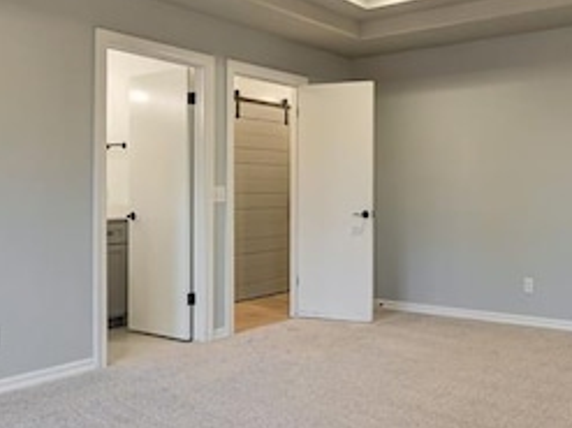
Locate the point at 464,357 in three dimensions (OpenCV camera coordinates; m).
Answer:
(1.20, 0.95, 3.98)

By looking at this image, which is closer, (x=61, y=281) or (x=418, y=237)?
(x=61, y=281)

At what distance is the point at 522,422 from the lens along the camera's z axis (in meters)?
2.81

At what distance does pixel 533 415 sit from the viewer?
2887mm

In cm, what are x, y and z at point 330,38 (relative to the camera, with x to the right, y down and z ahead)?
(41, -150, 526)

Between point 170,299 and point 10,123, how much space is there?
175 centimetres

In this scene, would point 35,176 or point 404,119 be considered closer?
point 35,176

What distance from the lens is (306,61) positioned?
18.4 feet

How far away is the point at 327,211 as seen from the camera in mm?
5463

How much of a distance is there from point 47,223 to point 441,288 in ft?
10.1

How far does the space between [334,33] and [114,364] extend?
9.67 ft

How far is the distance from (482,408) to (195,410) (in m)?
1.46

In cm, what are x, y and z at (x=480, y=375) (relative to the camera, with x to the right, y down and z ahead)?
(117, 97, 356)

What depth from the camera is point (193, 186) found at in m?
4.90

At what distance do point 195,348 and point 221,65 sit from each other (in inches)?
81.9

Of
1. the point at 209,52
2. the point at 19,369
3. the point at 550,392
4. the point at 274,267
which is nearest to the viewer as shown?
the point at 550,392

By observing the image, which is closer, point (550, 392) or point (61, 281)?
point (550, 392)

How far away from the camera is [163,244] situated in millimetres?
5120

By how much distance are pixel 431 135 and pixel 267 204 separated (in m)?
2.21

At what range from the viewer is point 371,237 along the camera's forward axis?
5.18 meters

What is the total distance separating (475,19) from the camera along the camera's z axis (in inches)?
177

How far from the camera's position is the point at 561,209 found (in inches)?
179

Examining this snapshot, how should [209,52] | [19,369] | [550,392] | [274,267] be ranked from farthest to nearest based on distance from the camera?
1. [274,267]
2. [209,52]
3. [19,369]
4. [550,392]
